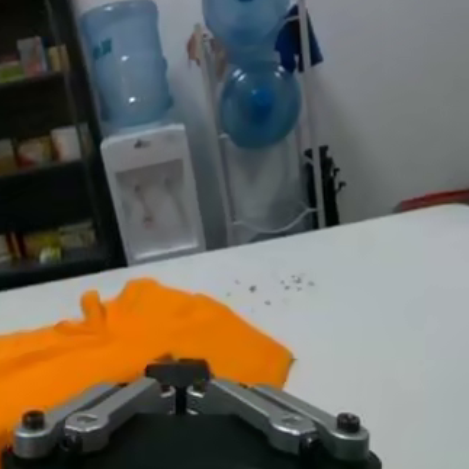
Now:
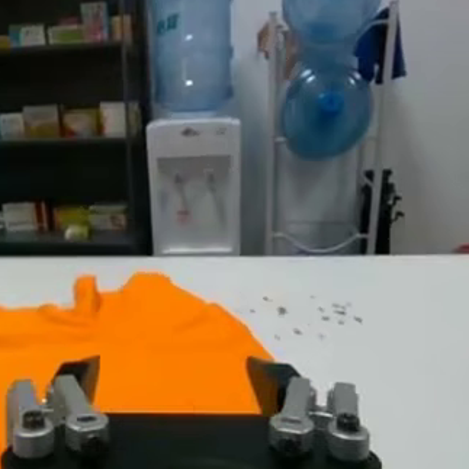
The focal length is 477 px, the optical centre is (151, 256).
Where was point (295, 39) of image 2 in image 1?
[221, 45]
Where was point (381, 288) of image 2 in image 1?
[327, 256]
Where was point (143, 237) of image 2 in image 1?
[112, 249]
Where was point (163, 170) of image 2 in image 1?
[122, 183]
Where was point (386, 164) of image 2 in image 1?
[322, 141]
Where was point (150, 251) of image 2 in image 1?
[123, 261]
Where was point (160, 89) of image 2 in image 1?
[105, 109]
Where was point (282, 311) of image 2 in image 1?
[253, 289]
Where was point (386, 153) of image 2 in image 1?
[320, 131]
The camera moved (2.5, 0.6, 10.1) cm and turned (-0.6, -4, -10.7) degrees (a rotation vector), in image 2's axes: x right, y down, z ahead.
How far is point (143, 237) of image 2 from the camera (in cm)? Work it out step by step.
Same point in image 1: (112, 249)
Lens distortion: small
Corrected for the turn = (112, 249) rotated by (0.6, 4, 10.7) degrees = (148, 240)
Disparity in x = 148 − 143 = 5 px, too small to triangulate
Estimated depth ≈ 181.9 cm
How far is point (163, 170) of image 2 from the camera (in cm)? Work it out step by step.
Same point in image 1: (122, 183)
Lens distortion: small
Corrected for the turn = (122, 183) rotated by (0.6, 4, 10.7) degrees = (170, 177)
Disparity in x = 170 − 163 = 7 px, too small to triangulate
Estimated depth ≈ 155.3 cm
